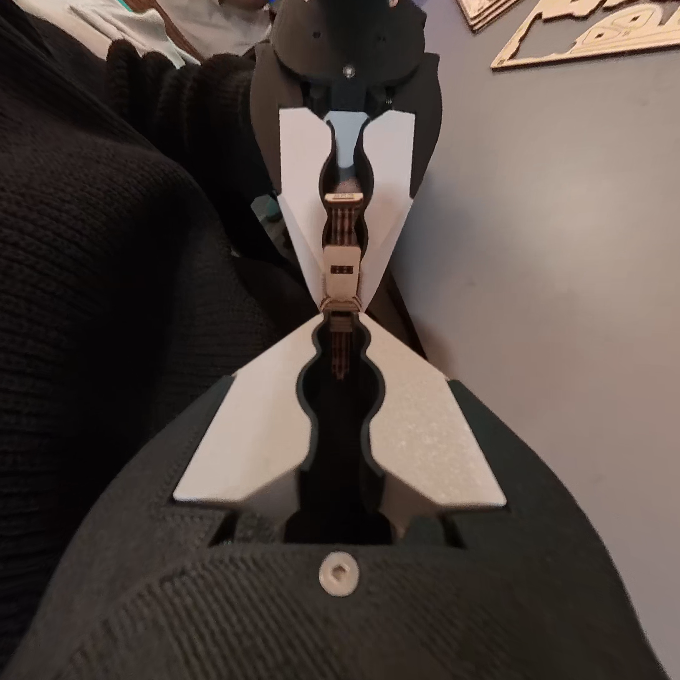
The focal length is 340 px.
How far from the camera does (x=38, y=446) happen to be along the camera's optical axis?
128 millimetres

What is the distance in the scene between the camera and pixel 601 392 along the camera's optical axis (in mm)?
121

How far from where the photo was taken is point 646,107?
15.6 cm

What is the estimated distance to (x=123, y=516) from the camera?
0.061 metres

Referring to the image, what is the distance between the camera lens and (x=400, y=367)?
99mm

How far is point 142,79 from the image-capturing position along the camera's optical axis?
27.2 centimetres

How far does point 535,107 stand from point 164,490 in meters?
0.256

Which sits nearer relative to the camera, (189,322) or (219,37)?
(189,322)

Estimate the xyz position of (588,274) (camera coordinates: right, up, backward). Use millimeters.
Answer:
(104, 27, -141)

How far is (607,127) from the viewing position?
0.536 feet

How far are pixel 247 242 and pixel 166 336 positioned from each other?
0.248 m

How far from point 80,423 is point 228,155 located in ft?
0.835

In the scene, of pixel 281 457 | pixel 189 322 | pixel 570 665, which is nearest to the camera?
pixel 570 665

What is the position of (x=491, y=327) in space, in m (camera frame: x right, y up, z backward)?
(0.071, 0.006, -0.156)

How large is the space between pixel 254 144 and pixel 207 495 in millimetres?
299

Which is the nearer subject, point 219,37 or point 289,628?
point 289,628

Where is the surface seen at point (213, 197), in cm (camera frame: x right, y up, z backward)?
(-12.7, 14.3, -33.9)

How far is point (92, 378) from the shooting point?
0.151 m

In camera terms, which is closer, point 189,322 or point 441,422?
point 441,422

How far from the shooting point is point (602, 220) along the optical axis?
5.77 inches

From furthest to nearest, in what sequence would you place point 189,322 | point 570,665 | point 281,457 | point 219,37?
point 219,37 → point 189,322 → point 281,457 → point 570,665

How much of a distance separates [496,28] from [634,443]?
0.296 m

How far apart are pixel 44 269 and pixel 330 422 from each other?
0.145 metres
